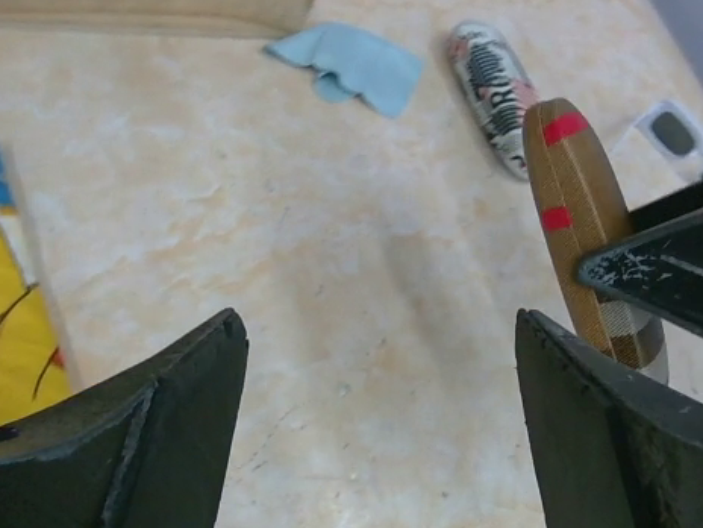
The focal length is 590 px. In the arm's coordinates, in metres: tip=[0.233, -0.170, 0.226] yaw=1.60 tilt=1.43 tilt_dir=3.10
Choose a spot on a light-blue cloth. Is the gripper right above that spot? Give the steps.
Light-blue cloth: at (355, 62)
Going straight down, the gripper lands at: (226, 474)
Error right in the picture ≈ 0.056 m
Error up in the picture ≈ 0.318 m
Picture right, in the arm's axes = (cos(yaw), sin(yaw)) = (cos(1.60), sin(1.60)) = (-0.029, 1.000)
Picture up, in the arm's axes = (-sin(yaw), cos(yaw)) = (-1.000, -0.029)
Move = error right · picture right + error up · picture up = 0.056 · (-0.029, 1.000) + 0.318 · (-1.000, -0.029) = (-0.320, 0.047) m
New position = tip + move = (0.233, -0.170) + (-0.320, 0.047) = (-0.087, -0.123) m
Distance to move = √((-0.320)² + 0.047²) = 0.323 m
Lined up (within 0.02 m)? 0.323 ≥ 0.02, so no
